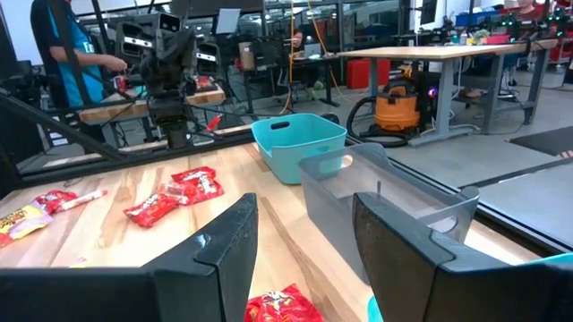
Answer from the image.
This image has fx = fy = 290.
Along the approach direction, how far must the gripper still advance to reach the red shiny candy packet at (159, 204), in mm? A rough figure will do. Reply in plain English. About 322 millimetres.
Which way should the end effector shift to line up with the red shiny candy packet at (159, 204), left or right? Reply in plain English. Going by the photo, left.
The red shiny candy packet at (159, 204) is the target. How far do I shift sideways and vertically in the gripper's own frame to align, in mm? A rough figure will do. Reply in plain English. It's 214 millimetres to the left and 178 millimetres down.
